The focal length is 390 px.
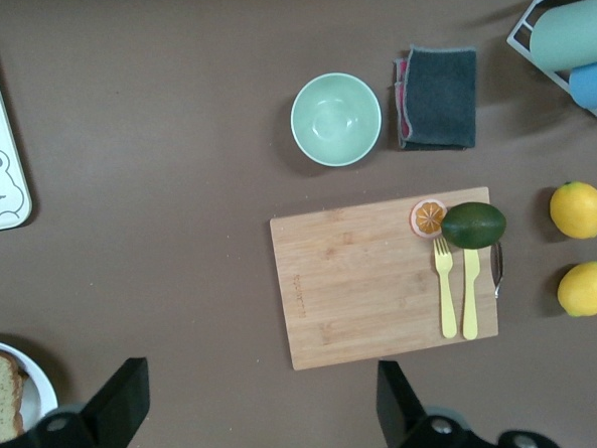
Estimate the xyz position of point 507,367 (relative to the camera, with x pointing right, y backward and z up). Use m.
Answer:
(0.343, -0.635, -0.236)

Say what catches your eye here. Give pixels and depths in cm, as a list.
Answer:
- plate (37,380): 55.3 cm

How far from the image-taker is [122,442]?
0.412 ft

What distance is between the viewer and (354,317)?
23.33 inches

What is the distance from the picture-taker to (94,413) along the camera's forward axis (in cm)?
11.2

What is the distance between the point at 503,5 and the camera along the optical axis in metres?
0.561

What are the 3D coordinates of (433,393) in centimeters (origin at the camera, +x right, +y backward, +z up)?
(22.0, -63.2, -27.6)

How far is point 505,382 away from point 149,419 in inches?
22.85

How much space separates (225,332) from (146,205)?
0.735 feet

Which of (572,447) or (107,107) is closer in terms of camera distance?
(107,107)

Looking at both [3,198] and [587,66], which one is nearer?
[587,66]

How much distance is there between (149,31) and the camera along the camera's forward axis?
0.533 metres

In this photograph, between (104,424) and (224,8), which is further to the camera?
(224,8)

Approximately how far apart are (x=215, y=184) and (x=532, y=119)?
0.481 meters

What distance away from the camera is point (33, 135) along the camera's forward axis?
21.21 inches

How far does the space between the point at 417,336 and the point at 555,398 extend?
0.274 m

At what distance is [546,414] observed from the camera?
0.652 meters

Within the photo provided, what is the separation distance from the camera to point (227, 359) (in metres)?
0.601
